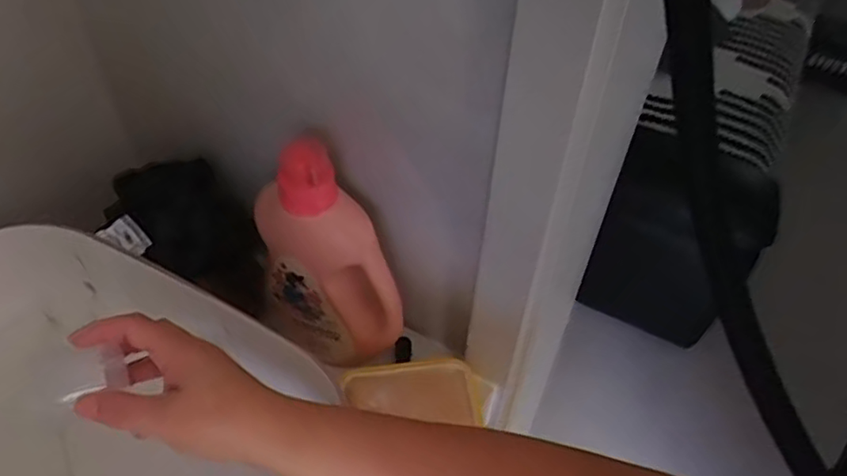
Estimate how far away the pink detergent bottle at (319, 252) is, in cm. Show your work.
Edges: (287, 144), (370, 361)
Actual size ≈ 20.5 cm
Apparent size = √((370 − 287)² + (361 − 144)²) = 232 px
Focal length ≈ 620 px
Depth = focal length × actual size ÷ apparent size = 620 × 20.5 ÷ 232 = 54.8 cm
